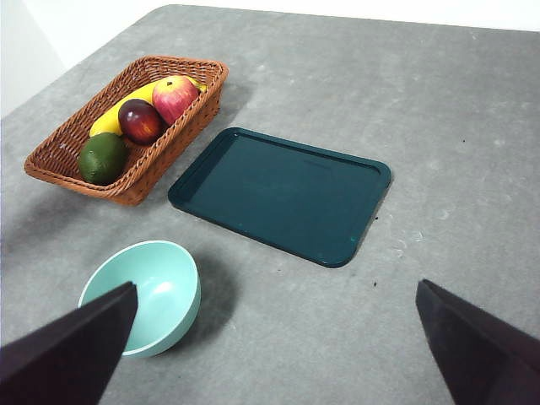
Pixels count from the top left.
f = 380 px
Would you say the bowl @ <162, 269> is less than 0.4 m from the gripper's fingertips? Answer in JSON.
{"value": true}
